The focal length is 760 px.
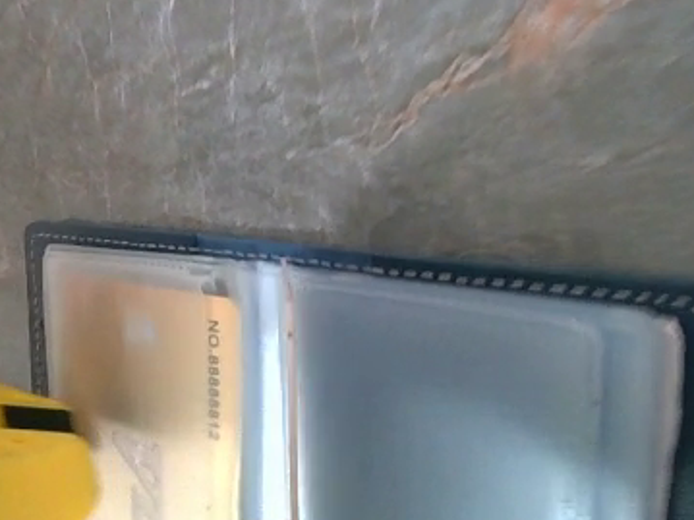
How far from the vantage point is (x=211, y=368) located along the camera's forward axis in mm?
149

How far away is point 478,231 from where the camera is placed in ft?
0.404

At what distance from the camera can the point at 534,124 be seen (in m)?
0.116

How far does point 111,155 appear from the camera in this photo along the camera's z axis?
17.1 cm

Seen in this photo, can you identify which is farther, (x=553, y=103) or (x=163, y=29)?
(x=163, y=29)

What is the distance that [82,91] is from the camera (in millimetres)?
174

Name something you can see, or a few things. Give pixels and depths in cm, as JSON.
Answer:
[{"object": "orange card", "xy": [153, 387], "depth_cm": 15.9}]

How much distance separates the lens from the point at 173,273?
154 millimetres

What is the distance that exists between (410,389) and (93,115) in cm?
9.9

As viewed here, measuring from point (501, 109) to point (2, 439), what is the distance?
0.347 ft

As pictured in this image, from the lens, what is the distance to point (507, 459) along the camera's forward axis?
0.398ft

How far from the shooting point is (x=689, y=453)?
10.9cm

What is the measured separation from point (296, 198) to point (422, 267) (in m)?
0.029

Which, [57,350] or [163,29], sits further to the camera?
[57,350]

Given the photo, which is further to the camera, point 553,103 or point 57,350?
point 57,350

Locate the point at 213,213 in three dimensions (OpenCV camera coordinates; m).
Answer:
(-0.028, -0.009, 0.155)

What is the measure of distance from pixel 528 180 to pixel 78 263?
10.4 cm

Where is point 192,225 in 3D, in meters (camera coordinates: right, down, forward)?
(-0.033, -0.007, 0.159)
